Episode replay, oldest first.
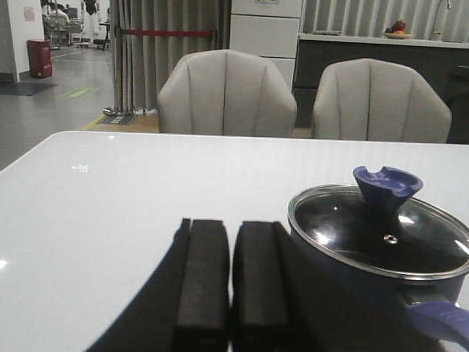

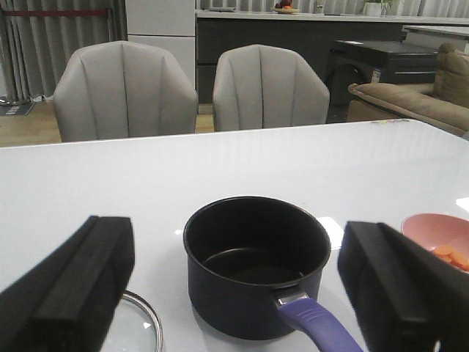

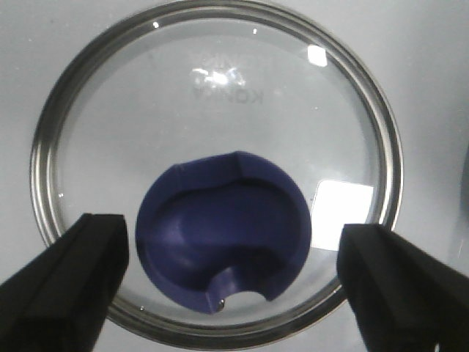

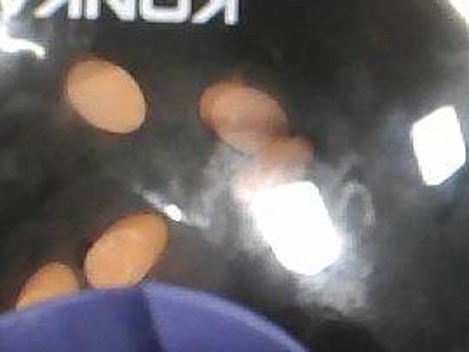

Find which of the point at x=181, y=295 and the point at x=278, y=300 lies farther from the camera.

It would be the point at x=278, y=300.

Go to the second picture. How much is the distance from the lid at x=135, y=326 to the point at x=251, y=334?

Approximately 0.128 m.

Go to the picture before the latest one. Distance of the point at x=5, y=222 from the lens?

Roughly 0.179 m.

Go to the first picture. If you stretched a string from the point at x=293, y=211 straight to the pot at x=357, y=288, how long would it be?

Looks like 0.095 m.

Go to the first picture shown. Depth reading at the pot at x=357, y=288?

Around 0.311 m.

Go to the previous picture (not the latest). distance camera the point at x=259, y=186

Close to 0.120 m.

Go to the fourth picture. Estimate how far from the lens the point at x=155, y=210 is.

Close to 0.240 m.

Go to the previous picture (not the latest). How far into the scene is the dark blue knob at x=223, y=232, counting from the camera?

Approximately 0.122 m.

